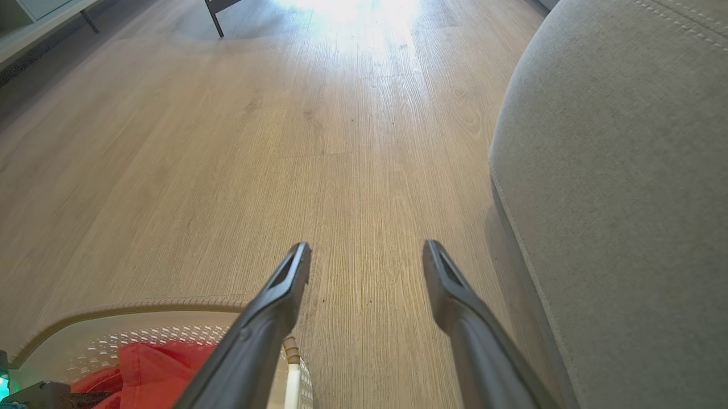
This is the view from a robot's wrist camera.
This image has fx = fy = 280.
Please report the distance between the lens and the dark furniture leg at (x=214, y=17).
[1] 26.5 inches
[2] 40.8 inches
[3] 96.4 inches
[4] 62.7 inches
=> 2
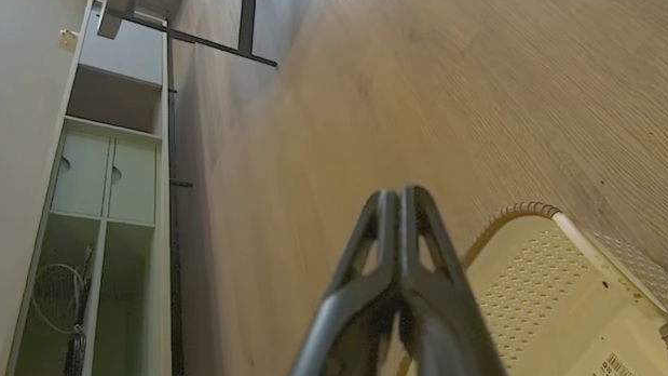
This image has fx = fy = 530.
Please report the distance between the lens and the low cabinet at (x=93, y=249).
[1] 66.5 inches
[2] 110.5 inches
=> 1
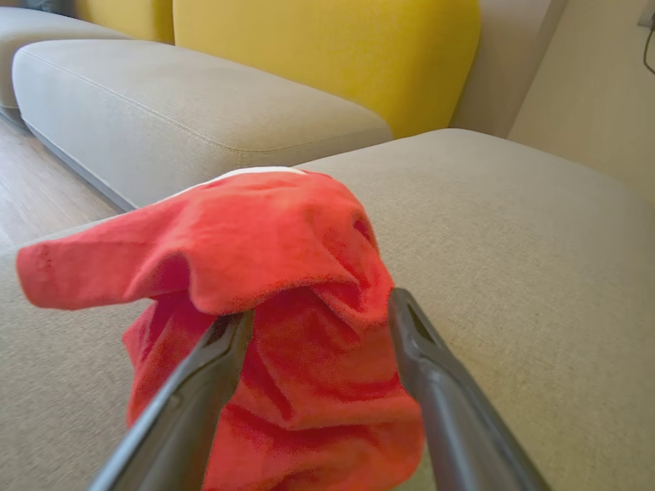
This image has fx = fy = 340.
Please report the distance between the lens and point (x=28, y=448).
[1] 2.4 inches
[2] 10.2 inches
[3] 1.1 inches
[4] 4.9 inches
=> 4
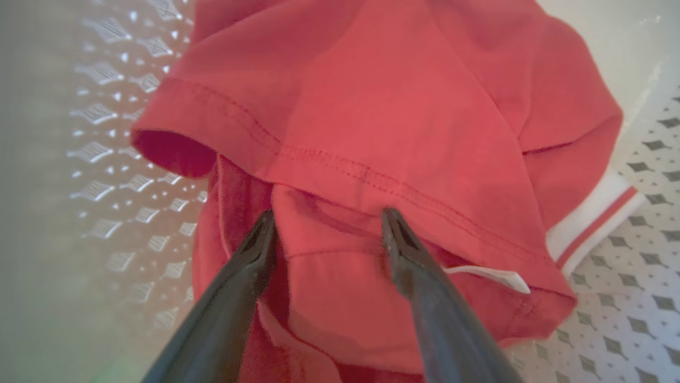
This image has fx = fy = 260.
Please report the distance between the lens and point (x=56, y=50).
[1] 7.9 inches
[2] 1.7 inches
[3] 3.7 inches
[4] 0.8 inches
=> 1
